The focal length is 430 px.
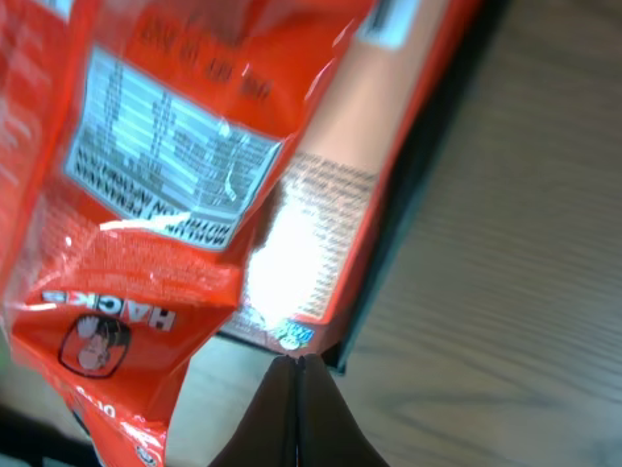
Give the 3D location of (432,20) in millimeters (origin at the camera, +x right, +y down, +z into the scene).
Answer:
(29, -51, 102)

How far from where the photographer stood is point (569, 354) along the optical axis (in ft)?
0.82

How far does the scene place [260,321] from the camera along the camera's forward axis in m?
0.15

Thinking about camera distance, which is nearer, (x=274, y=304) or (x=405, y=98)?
(x=405, y=98)

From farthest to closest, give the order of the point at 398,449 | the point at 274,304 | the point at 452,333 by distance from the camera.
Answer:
the point at 398,449, the point at 452,333, the point at 274,304

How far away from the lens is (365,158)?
0.12 m

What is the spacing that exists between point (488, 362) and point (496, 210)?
0.10m

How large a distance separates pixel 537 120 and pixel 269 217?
137 millimetres

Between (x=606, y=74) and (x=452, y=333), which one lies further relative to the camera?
(x=452, y=333)

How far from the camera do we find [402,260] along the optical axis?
9.28 inches

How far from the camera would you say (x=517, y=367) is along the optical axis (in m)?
0.26

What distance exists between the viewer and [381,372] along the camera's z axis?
0.28 metres

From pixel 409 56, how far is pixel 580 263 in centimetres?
17.3

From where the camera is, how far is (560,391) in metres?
0.27

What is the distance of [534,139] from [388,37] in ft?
0.41

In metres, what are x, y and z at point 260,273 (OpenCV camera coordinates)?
(-0.017, 0.013, 0.139)

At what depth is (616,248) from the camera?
21.7 cm

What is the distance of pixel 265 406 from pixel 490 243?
0.19 metres

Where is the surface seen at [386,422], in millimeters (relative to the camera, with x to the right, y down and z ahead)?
(52, 131, 299)

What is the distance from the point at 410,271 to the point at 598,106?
114 millimetres

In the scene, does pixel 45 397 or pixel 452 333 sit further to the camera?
pixel 45 397

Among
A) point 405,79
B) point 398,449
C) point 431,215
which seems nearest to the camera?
point 405,79

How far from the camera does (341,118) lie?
0.371ft
